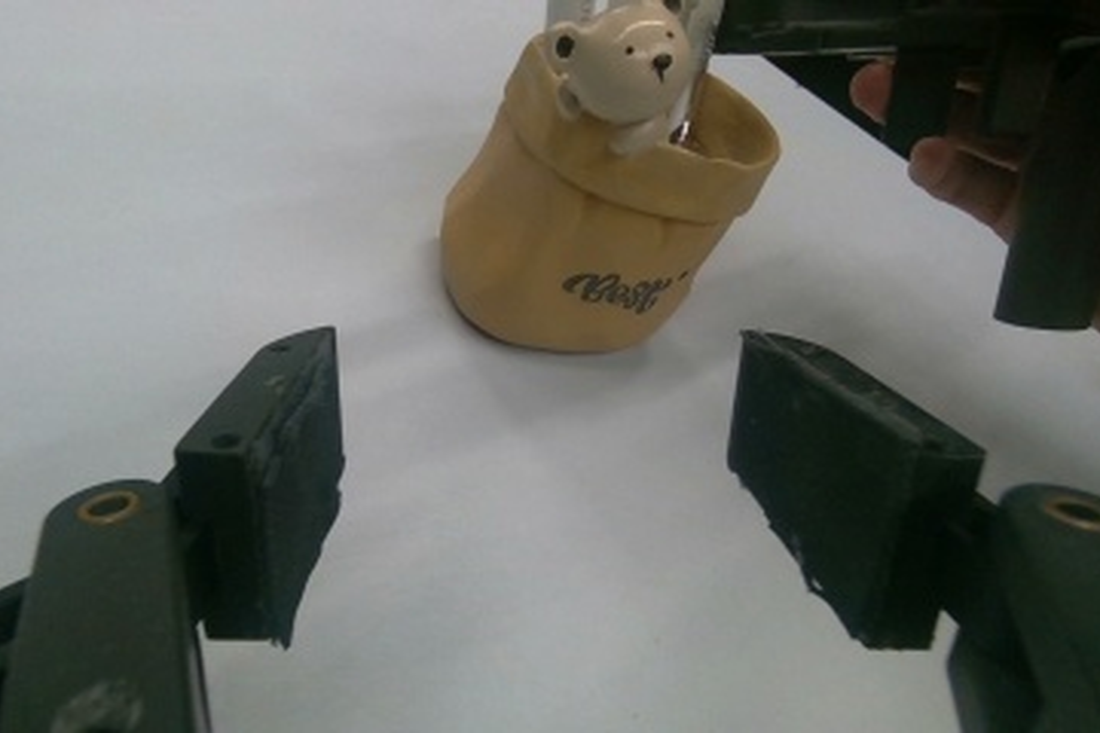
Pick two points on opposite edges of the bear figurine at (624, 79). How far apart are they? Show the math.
Actual span: about 3.2 cm
Opposite edges: (557, 100), (691, 59)
Span in the image = sqrt((691 - 557)^2 + (100 - 59)^2) = 140 px
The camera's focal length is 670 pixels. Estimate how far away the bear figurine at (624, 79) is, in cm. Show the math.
Depth = focal length * actual span / span in the image = 670 * 3.2 / 140 = 15.3 cm
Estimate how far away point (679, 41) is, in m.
0.145
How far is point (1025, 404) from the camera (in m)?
0.293
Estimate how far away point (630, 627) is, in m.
0.162
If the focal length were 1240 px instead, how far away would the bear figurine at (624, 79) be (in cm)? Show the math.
Depth = focal length * actual span / span in the image = 1240 * 3.2 / 140 = 28.3 cm
